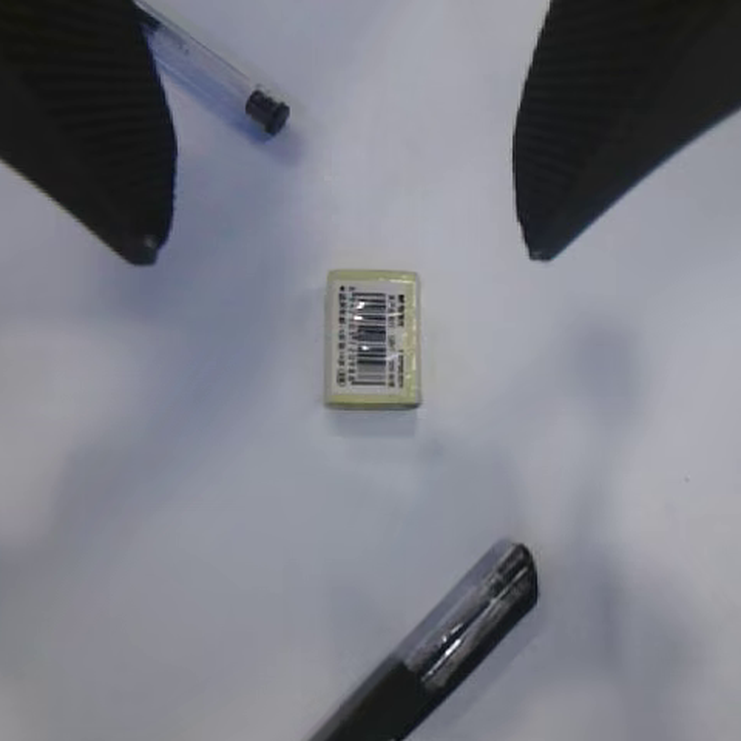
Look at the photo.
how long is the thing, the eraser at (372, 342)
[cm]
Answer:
End to end, the eraser at (372, 342) spans about 3.2 cm.
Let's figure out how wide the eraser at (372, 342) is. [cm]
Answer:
For the eraser at (372, 342), the width is 2.2 cm.
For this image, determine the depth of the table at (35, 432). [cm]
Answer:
In camera coordinates, the table at (35, 432) has a depth of 17.6 cm.
